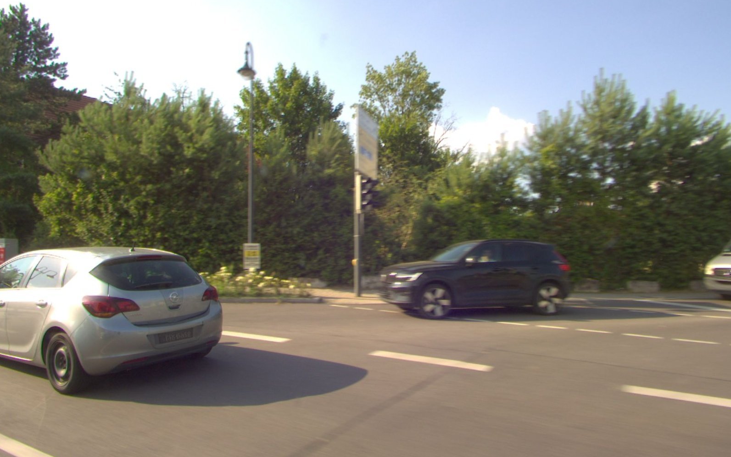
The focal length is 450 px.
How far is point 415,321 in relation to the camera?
28.9ft

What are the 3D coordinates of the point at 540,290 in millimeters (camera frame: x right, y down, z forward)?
(3818, 1301, 9788)

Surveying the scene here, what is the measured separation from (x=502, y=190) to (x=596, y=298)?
4367mm

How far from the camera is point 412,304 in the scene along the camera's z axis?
9017 millimetres

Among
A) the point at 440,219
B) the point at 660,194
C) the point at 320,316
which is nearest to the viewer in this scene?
the point at 320,316

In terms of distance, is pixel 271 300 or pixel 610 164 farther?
pixel 610 164

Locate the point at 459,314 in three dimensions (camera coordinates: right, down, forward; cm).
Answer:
(209, 185, 1004)

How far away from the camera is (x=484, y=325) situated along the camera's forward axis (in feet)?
27.5

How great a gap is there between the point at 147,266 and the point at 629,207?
1569 cm

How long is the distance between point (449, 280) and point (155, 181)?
38.1 feet

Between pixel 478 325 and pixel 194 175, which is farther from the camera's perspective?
pixel 194 175

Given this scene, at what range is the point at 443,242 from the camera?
14.8 metres

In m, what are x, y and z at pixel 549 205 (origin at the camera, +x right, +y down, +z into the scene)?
(6.22, -0.73, 15.31)

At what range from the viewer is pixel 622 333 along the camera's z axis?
7.62 meters

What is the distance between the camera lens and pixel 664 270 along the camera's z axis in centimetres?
1592

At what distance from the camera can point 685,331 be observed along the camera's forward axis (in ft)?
26.5

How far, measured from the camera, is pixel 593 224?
15349mm

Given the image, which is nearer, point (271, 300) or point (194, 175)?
point (271, 300)

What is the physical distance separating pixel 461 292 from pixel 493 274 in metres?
0.82

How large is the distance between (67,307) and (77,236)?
14840 mm

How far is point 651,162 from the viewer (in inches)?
622

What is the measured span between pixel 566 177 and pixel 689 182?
4.57 metres

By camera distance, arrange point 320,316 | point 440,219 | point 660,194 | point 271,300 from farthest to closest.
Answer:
point 660,194 → point 440,219 → point 271,300 → point 320,316
